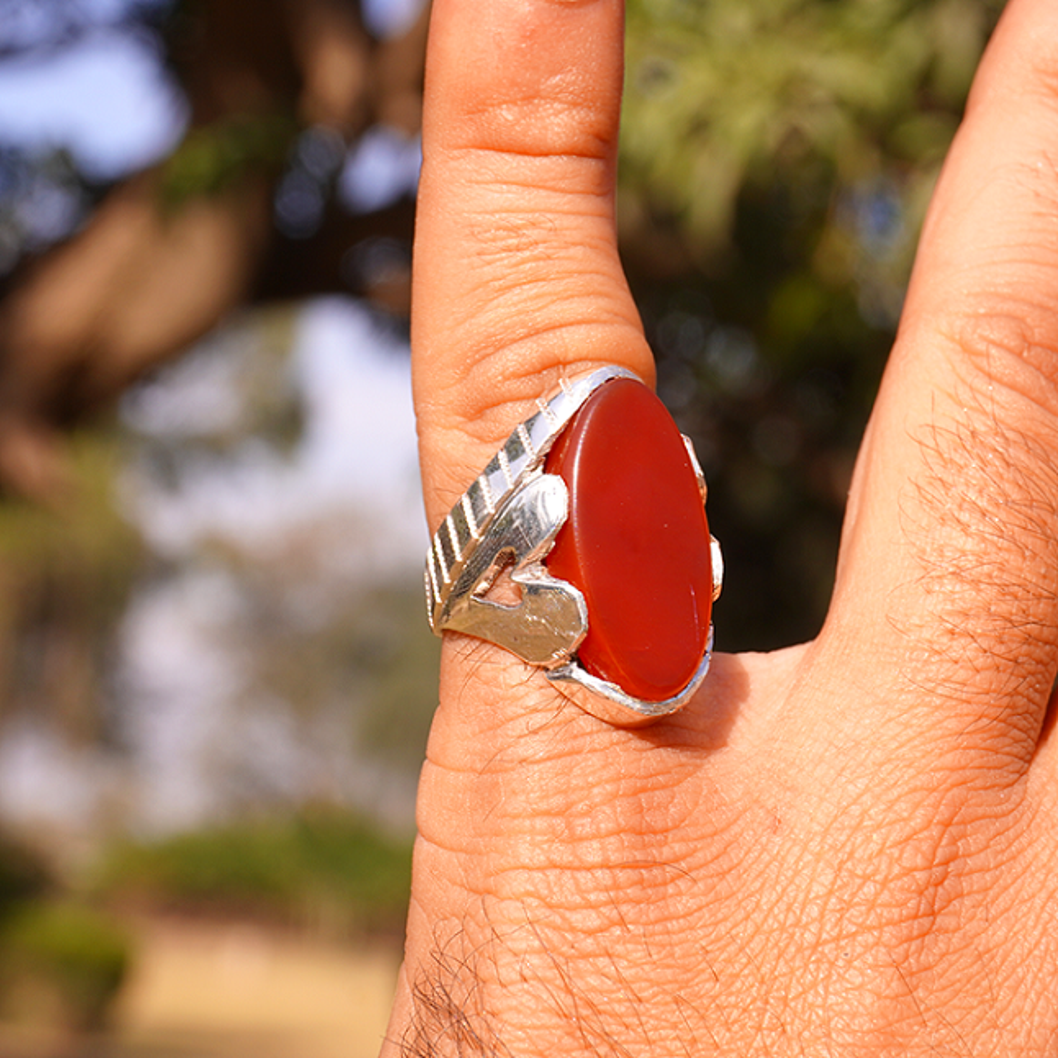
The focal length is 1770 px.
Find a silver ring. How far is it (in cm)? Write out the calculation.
Location: (521, 547)
Edge pixels: (505, 443), (593, 714)
Size in pixels = √((593 − 505)² + (714 − 443)²) = 285 px
True size ≈ 2.2 cm
Distance = focal length × true size ÷ size in pixels = 1770 × 2.2 ÷ 285 = 13.7 cm
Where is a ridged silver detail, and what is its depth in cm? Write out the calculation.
Location: (501, 488)
Edge pixels: (429, 623), (603, 367)
Size in pixels = √((603 − 429)² + (623 − 367)²) = 310 px
True size ≈ 2.4 cm
Distance = focal length × true size ÷ size in pixels = 1770 × 2.4 ÷ 310 = 13.7 cm
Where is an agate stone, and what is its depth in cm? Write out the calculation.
Location: (634, 542)
Edge pixels: (611, 382), (654, 700)
Size in pixels = √((654 − 611)² + (700 − 382)²) = 321 px
True size ≈ 2.4 cm
Distance = focal length × true size ÷ size in pixels = 1770 × 2.4 ÷ 321 = 13.2 cm
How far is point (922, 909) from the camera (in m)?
0.134
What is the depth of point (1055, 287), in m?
0.151
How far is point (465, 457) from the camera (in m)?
0.143
